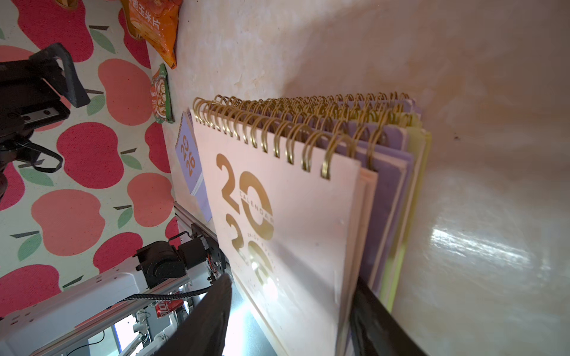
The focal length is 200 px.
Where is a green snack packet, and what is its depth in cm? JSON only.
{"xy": [161, 95], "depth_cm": 54.4}
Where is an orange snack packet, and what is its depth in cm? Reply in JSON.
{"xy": [154, 27], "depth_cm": 39.8}
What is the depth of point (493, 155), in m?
0.118
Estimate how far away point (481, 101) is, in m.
0.117
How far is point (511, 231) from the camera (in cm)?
11.9
